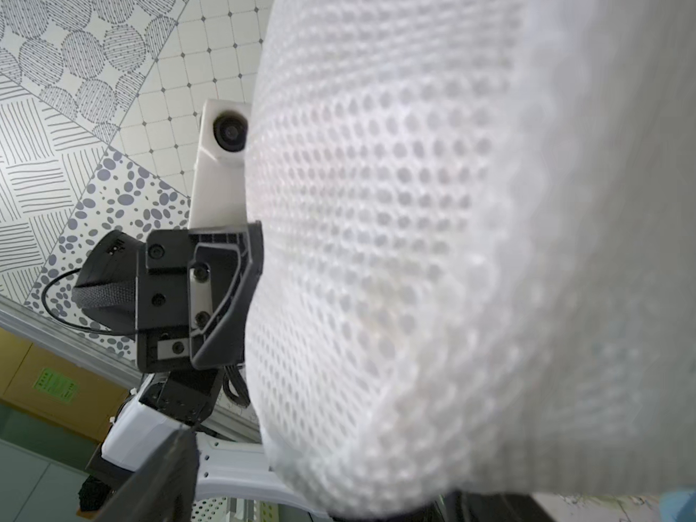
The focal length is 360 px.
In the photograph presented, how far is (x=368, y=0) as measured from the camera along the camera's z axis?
0.194 ft

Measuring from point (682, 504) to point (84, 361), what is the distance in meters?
0.78

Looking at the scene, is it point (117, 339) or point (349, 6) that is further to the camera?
point (117, 339)

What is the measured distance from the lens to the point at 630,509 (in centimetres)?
34.2

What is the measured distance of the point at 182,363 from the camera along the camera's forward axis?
0.18m

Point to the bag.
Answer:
[498,234]

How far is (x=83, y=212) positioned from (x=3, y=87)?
0.20m

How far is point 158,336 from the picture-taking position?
0.586 ft

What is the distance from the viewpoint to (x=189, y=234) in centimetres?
17.9

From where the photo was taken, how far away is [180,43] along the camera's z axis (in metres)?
0.51

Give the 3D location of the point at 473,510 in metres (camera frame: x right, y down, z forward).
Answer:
(0.025, 0.048, 0.080)

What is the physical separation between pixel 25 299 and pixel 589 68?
31.92 inches

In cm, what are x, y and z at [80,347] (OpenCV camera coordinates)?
(-48.9, 14.6, 61.6)

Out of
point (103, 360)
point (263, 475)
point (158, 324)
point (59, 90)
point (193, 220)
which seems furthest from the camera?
point (103, 360)

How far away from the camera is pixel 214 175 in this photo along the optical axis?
0.662 feet

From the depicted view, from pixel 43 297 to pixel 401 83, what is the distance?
77.1 centimetres

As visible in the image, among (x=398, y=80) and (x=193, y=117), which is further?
(x=193, y=117)

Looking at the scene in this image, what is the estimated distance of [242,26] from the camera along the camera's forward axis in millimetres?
521
